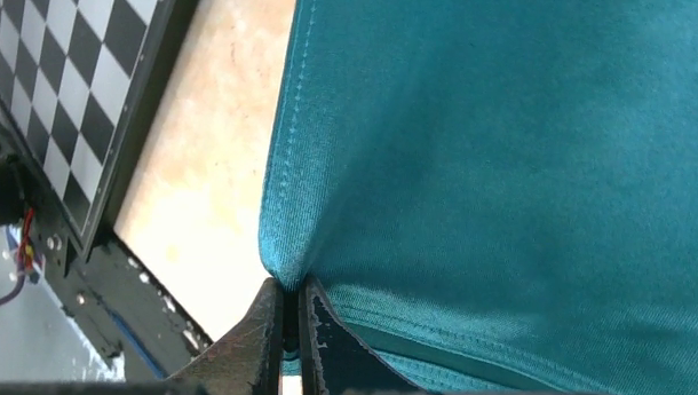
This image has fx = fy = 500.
Query: Quick one: depth of the surface at column 426, row 109? Measure in mm. Digits only.
Result: 159
Query: Compute the depth of the surface at column 30, row 277 in camera coordinates. Measure in mm. Digits only.
Result: 468
Query: 270 mm — is the surface at column 10, row 30 closer than that to the camera?
Result: No.
Query: What is the distance between the camera and the surface at column 613, row 388? Measure in mm. Digits only.
Result: 161
Query: Distance of the surface at column 461, row 166 from the lens? Measure in mm. Digits only.
Result: 162
Query: Is the surface at column 449, row 5 out past 80 mm from the camera?
Result: Yes.
Query: I'm wondering how far the surface at column 30, row 277 is from the surface at column 613, row 388. Measure in mm. Digits only.
Result: 509
Query: Where along the depth axis is the surface at column 571, row 97, counting from the camera? Measure in mm. Digits only.
Result: 148
